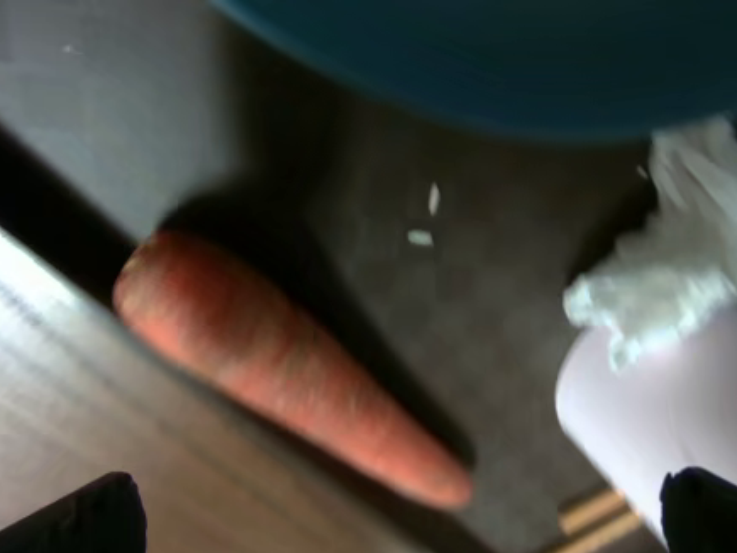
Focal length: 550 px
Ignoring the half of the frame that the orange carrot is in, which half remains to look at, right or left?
Right
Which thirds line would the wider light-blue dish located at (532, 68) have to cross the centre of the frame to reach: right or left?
Left
